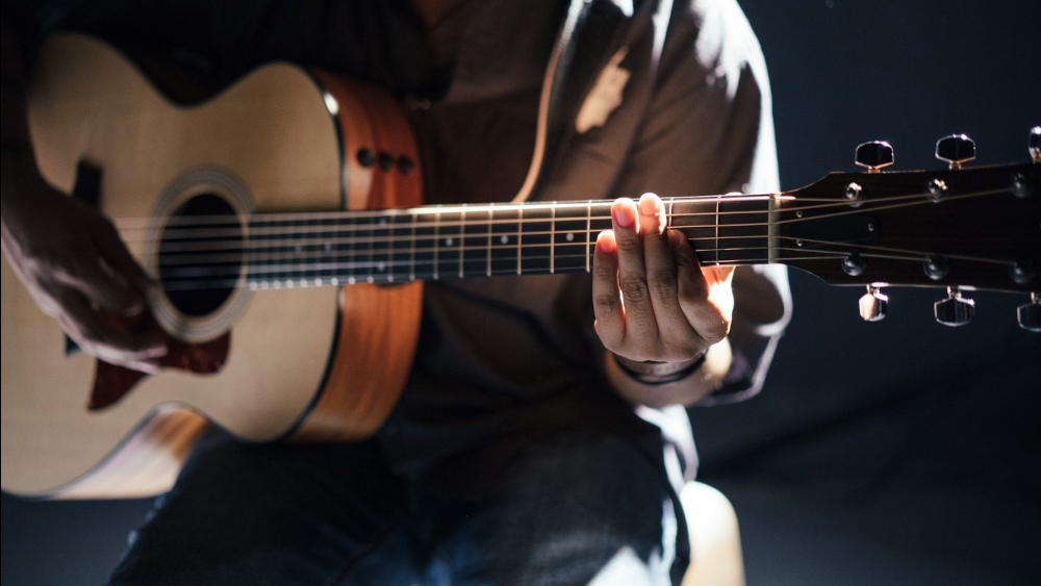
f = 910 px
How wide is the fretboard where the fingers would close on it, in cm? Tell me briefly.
Just about 4.9 cm.
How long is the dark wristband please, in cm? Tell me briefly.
Around 6.3 cm long.
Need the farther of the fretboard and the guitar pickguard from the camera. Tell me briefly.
Probably the guitar pickguard.
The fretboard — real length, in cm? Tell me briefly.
Best guess, 43.7 cm.
